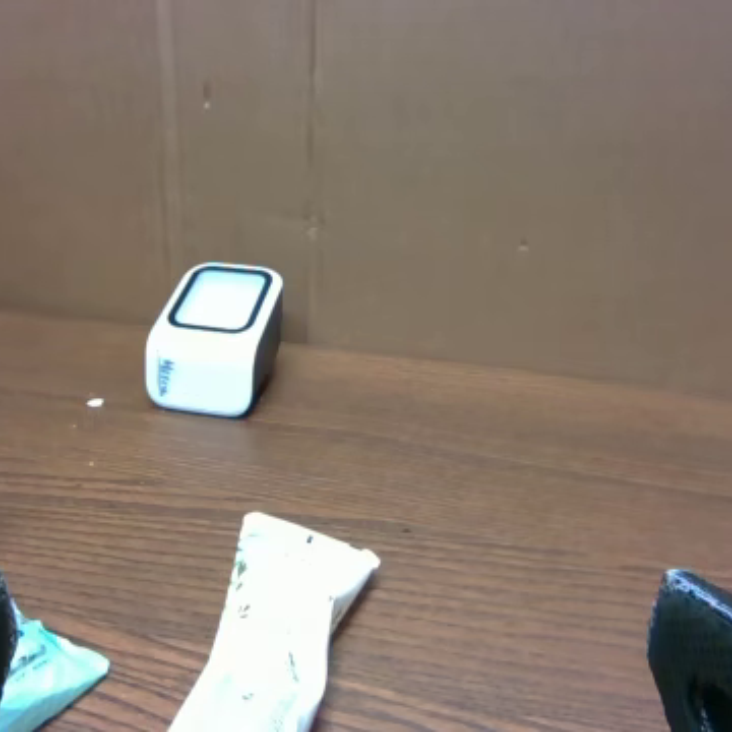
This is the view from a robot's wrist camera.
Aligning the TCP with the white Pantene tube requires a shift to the left.
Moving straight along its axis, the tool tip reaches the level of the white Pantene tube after 18.5 cm.
